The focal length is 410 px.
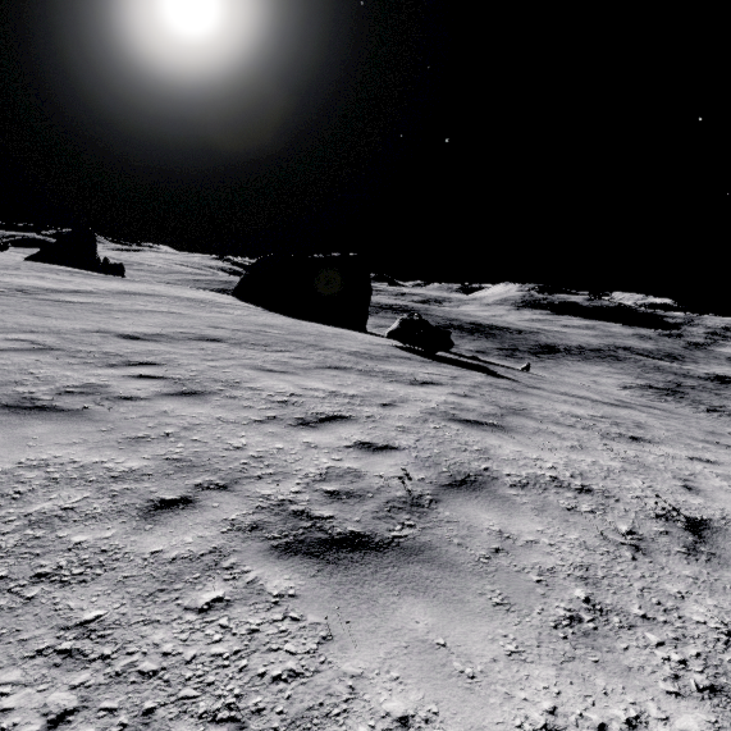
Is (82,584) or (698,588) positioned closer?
(82,584)

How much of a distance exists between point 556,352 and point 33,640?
78.0 m

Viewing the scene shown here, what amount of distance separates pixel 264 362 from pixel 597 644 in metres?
7.74

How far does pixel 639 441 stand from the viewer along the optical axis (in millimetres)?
7488

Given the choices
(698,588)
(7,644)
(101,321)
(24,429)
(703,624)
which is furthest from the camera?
(101,321)

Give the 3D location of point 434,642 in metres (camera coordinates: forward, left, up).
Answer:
(2.25, -0.37, -1.49)

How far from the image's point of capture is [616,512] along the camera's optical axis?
4.05 metres

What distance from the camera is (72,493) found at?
125 inches

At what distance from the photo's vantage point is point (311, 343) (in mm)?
13264

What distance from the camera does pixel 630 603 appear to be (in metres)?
2.78

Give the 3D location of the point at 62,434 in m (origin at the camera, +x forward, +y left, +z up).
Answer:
(4.16, 3.06, -0.70)

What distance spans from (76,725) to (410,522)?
2304 millimetres

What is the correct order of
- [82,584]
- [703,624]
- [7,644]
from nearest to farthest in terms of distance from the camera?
[7,644] → [82,584] → [703,624]

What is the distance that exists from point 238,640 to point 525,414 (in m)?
6.93

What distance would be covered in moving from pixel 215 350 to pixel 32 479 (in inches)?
269

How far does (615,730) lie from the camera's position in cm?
188

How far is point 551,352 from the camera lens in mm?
70835

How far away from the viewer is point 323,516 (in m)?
3.31

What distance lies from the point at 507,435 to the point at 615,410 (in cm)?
584

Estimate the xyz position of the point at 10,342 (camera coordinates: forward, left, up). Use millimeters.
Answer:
(8147, 7042, 459)

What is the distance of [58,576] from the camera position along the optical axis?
2367 mm

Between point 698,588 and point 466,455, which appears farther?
point 466,455

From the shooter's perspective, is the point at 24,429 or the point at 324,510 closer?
the point at 324,510
